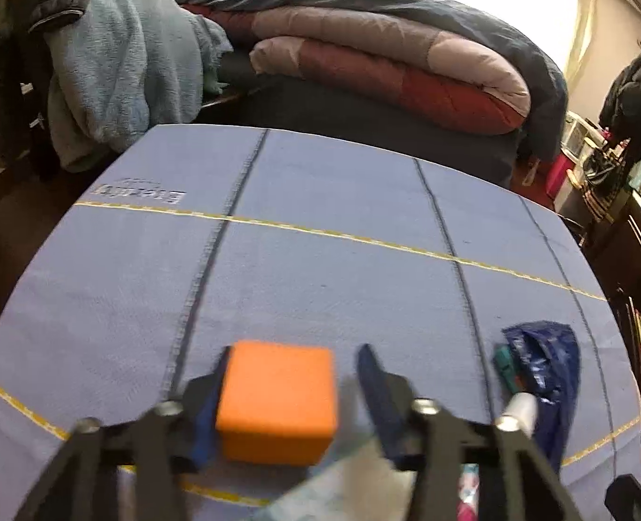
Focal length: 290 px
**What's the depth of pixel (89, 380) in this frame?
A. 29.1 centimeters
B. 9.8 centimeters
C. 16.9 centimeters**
B

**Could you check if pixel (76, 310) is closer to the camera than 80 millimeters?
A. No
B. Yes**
A

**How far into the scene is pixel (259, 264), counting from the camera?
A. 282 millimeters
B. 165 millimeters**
B

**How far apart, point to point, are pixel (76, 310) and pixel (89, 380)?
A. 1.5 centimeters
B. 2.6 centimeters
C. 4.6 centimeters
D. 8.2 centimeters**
C

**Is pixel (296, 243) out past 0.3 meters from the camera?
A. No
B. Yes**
A

